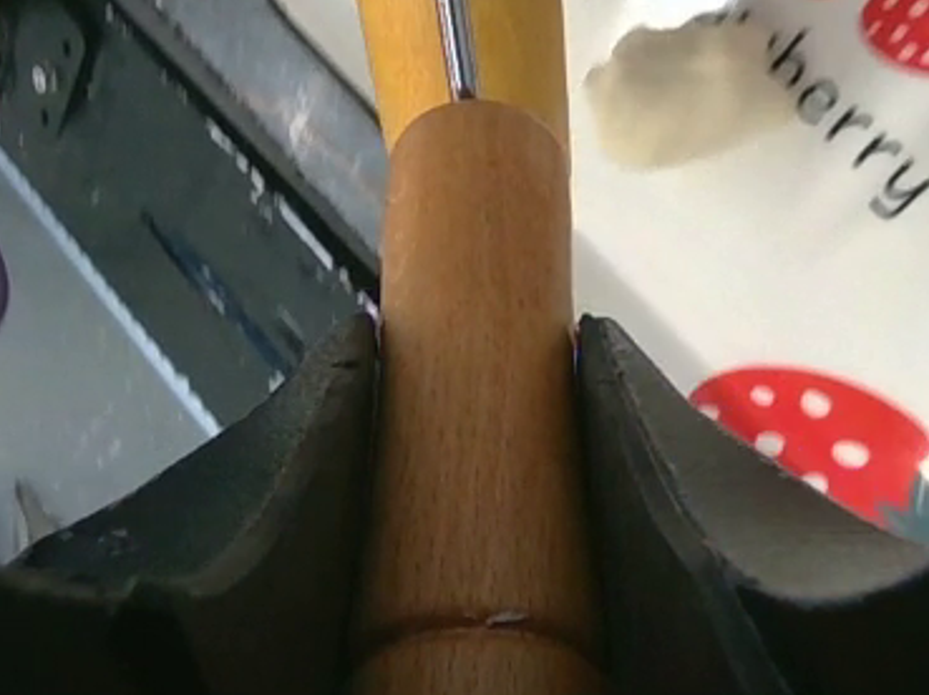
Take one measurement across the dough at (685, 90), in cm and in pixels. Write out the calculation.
True size ≈ 3.7 cm
Edge pixels: (665, 28), (708, 157)
Size in pixels = √((708 - 665)² + (157 - 28)²) = 136 px
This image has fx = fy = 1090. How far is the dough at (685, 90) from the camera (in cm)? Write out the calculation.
Depth = focal length · true size / size in pixels = 1090 · 3.7 / 136 = 29.7 cm
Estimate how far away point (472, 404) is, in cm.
12.4
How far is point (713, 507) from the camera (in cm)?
8.2
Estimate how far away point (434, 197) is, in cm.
15.4
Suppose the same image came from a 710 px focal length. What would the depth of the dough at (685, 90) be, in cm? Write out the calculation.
Depth = focal length · true size / size in pixels = 710 · 3.7 / 136 = 19.3 cm
